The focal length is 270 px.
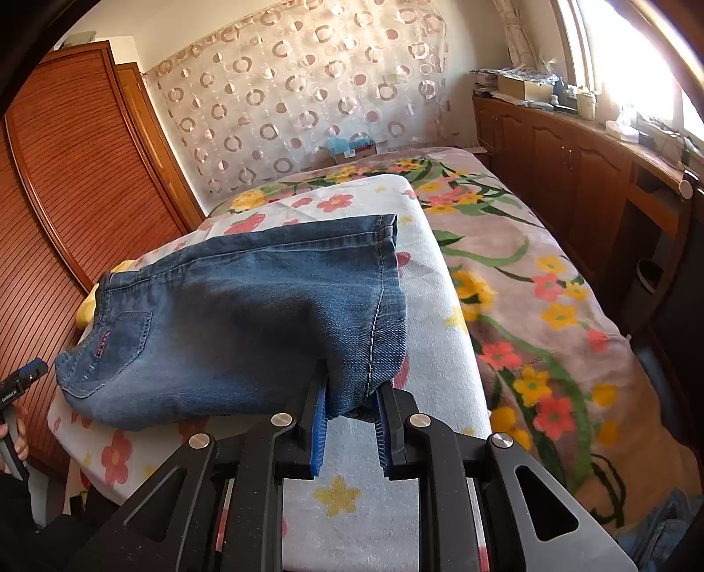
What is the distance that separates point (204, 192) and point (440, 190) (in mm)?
2047

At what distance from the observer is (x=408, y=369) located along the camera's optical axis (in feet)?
0.554

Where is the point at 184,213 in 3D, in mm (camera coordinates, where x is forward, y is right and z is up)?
(1294, -950, 499)

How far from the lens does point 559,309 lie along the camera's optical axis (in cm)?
41.6

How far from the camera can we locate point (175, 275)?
29.9 cm

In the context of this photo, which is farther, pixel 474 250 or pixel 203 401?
pixel 474 250

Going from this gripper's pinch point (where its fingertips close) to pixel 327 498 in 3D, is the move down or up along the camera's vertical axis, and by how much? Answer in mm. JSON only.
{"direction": "down", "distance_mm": 75}

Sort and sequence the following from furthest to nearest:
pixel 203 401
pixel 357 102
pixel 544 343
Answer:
1. pixel 357 102
2. pixel 544 343
3. pixel 203 401

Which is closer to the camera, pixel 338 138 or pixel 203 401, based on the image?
pixel 203 401

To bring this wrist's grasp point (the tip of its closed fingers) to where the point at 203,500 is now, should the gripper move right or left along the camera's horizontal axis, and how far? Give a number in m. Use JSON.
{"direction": "left", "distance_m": 0.038}

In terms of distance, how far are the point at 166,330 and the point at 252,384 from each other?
0.576ft

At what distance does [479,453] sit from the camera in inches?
2.50

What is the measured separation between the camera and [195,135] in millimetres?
1638

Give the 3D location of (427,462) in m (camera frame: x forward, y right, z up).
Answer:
(0.061, 0.020, -0.042)

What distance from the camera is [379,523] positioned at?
0.357 ft

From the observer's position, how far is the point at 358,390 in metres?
0.101

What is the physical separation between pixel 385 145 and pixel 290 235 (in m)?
1.858

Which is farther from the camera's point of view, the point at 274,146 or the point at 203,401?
the point at 274,146

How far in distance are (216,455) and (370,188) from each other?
15.34 inches

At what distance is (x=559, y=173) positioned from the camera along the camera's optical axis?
90.3cm

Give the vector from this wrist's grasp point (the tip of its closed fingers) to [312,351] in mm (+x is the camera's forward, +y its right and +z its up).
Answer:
(2, -20, 12)

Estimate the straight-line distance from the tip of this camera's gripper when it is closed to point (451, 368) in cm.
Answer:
7.0

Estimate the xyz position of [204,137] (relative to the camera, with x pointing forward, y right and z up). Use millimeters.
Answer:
(1665, -1173, 1310)

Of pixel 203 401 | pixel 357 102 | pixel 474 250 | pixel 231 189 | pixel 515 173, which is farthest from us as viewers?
pixel 231 189

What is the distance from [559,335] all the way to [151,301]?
2.123ft

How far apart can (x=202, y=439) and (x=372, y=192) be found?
36.9 cm

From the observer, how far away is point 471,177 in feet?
3.003
